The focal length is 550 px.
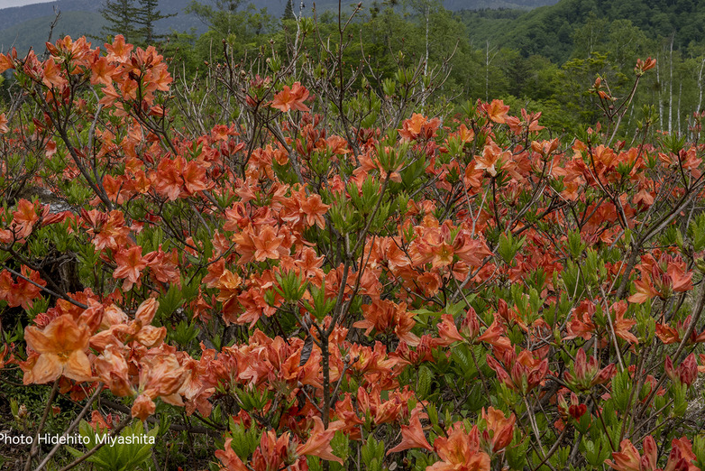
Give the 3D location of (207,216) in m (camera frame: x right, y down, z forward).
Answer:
(-0.82, -0.11, 3.08)

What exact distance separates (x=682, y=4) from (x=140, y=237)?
293 ft

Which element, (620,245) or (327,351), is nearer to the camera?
(327,351)

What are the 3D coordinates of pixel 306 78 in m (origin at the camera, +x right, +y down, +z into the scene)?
(-0.39, -1.29, 4.46)

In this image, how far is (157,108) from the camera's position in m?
2.76

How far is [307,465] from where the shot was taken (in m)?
1.37

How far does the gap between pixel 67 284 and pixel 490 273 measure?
84.0 inches

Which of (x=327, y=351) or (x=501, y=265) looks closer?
(x=327, y=351)

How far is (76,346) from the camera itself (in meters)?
1.00

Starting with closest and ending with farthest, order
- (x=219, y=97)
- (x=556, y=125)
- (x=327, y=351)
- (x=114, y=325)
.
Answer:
1. (x=114, y=325)
2. (x=327, y=351)
3. (x=219, y=97)
4. (x=556, y=125)

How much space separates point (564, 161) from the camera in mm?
2817

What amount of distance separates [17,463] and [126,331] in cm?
180

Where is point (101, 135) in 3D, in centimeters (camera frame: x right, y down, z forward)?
(-162, -65, 346)

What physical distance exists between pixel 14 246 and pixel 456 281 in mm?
1916

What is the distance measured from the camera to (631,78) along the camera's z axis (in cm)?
316

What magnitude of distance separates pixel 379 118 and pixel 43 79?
7.62 feet

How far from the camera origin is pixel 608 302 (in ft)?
6.20

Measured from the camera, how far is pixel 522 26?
7290cm

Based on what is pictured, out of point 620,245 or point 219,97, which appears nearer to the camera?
point 620,245

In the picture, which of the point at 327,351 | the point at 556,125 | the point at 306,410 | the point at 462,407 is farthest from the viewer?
the point at 556,125

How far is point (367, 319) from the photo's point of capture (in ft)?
5.60

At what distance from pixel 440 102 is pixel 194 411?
18.2 ft

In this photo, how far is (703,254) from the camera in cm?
150
